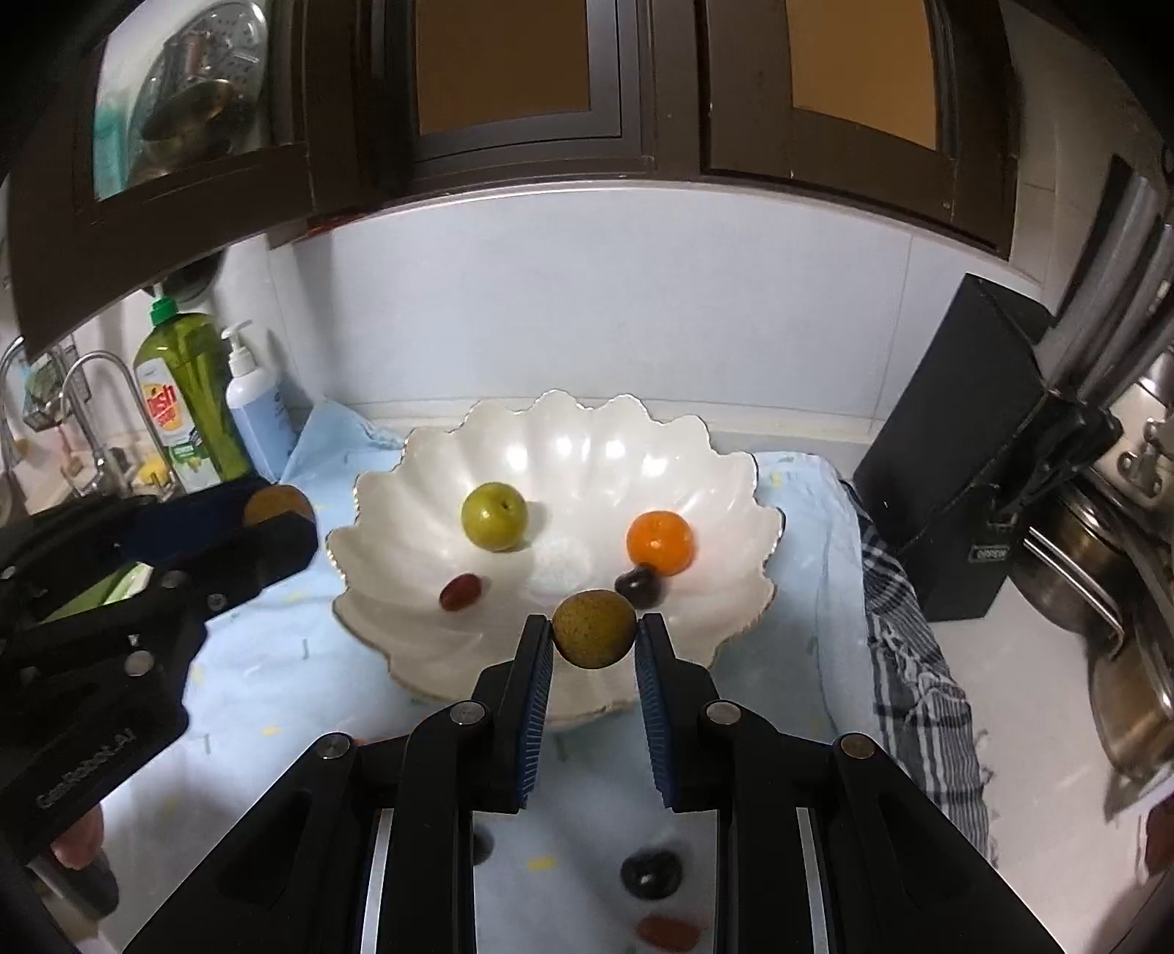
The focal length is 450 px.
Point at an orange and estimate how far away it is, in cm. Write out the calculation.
Position in the image: (658, 538)
Opposite edges: (626, 543), (693, 543)
Span in the image = 693 - 626 = 67 px
Actual span ~ 4.4 cm
Depth = focal length * actual span / span in the image = 450 * 4.4 / 67 = 29.6 cm
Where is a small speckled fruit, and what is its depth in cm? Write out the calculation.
Position in the image: (593, 624)
Opposite edges: (553, 633), (635, 625)
Span in the image = sqrt((635 - 553)**2 + (633 - 625)**2) = 82 px
Actual span ~ 2.2 cm
Depth = focal length * actual span / span in the image = 450 * 2.2 / 82 = 12.1 cm
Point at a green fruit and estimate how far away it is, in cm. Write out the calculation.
Position in the image: (495, 514)
Opposite edges: (494, 482), (494, 551)
Span in the image = 551 - 482 = 69 px
Actual span ~ 4.8 cm
Depth = focal length * actual span / span in the image = 450 * 4.8 / 69 = 31.3 cm
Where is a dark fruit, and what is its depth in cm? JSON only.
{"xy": [650, 875], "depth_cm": 14.8}
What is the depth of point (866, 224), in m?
0.258
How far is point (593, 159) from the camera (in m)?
0.361
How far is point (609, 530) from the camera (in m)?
0.337
